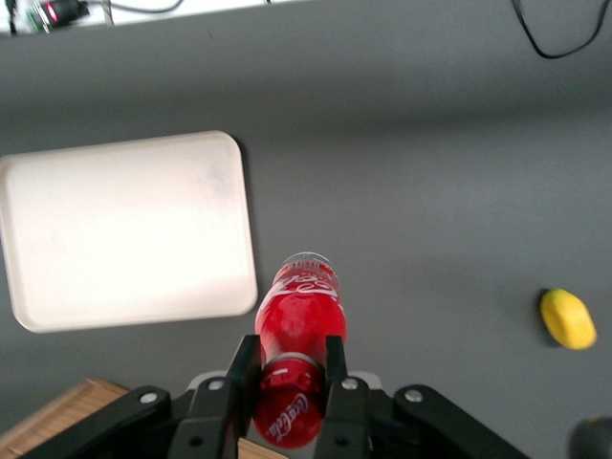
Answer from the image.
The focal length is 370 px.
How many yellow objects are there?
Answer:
Just one.
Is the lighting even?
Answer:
No, the top edge is washed out and the tray is bright while the grey surface is dimmer.
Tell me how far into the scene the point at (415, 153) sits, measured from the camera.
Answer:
Close to 20.6 inches.
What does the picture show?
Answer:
A black gripper is around a red Coca-Cola bottle on a grey surface, with a pale rectangular tray to the left and a yellow lemon-like object to the right.
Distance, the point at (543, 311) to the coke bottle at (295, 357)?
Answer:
20.3 inches
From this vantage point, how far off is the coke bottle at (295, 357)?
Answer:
Roughly 5.6 inches from the viewpoint.
